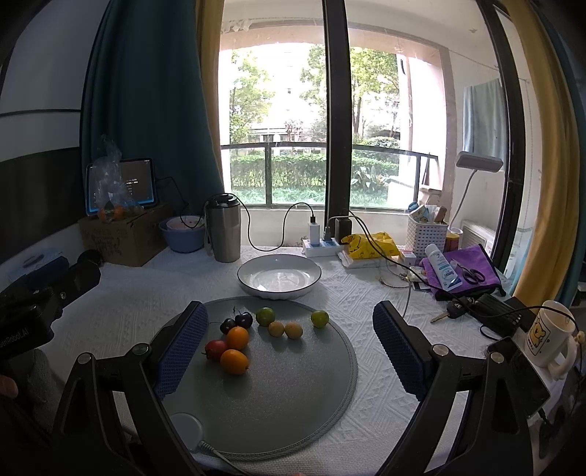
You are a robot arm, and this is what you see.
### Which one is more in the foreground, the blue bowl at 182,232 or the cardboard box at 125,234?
The cardboard box

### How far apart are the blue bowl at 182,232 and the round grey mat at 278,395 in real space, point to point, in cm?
Approximately 49.3 cm

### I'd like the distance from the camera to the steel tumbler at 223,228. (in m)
Approximately 0.548 m

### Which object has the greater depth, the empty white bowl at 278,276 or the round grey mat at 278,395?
The empty white bowl

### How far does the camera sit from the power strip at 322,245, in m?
Approximately 0.623 m

